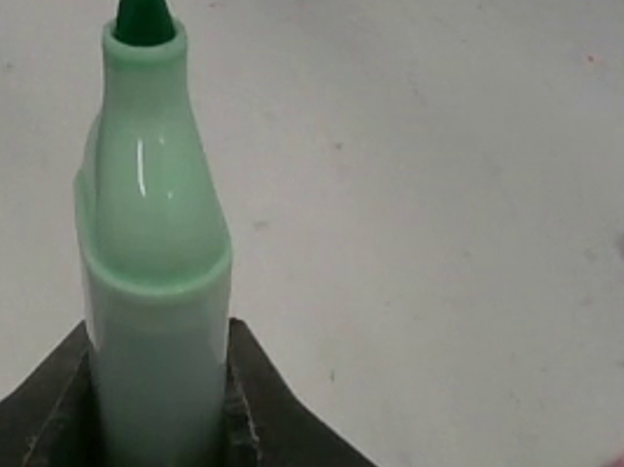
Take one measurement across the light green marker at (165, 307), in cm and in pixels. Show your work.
Actual span ≈ 1.4 cm
Edge pixels: (88, 315), (228, 301)
Span in pixels = √((228 − 88)² + (315 − 301)²) = 141 px
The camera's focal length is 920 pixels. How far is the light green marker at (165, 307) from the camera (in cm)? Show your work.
Distance from the camera = focal length × actual span ÷ span in pixels = 920 × 1.4 ÷ 141 = 9.1 cm
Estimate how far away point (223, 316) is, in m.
0.098
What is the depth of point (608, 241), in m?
0.334
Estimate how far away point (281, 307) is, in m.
0.348
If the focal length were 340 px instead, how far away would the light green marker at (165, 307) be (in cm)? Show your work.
Distance from the camera = focal length × actual span ÷ span in pixels = 340 × 1.4 ÷ 141 = 3.4 cm
